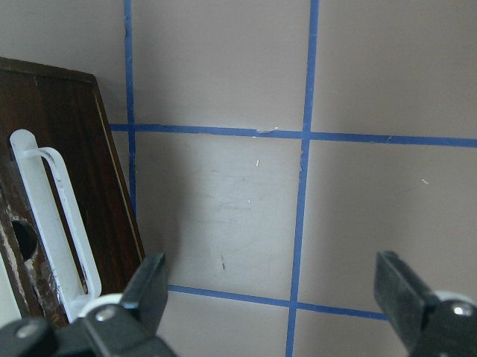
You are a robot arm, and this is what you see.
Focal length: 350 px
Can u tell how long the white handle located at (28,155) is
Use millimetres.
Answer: 178 millimetres
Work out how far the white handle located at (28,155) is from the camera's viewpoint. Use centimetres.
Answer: 32.9 centimetres
